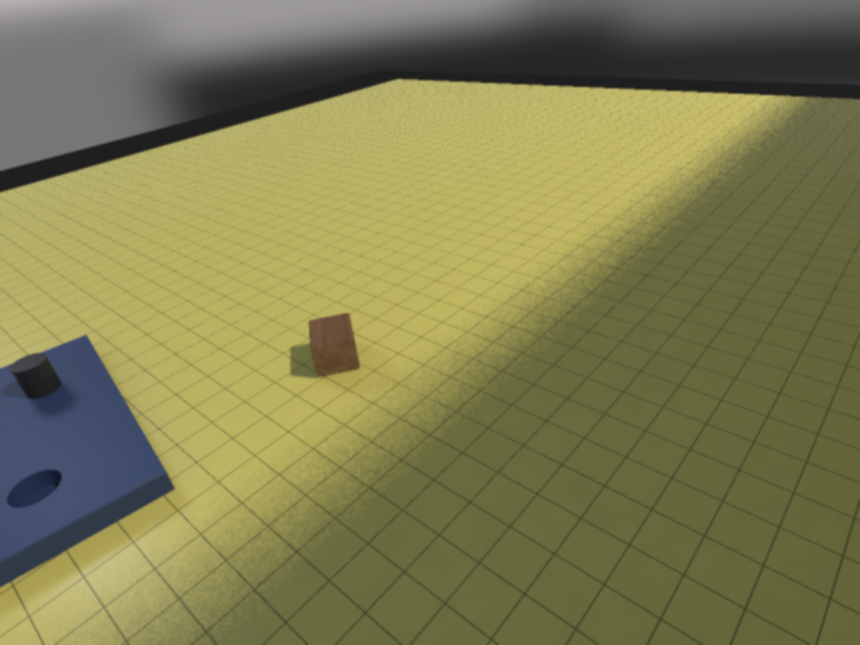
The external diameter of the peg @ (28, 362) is 15 millimetres.
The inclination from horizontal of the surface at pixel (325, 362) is 90°.
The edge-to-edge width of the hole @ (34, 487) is 18 millimetres.
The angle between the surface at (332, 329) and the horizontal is 0°.
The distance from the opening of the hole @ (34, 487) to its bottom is 8 millimetres.
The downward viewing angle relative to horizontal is 32°.
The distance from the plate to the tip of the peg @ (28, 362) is 16 millimetres.
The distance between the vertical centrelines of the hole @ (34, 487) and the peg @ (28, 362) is 71 millimetres.
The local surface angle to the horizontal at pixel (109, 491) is 0°.
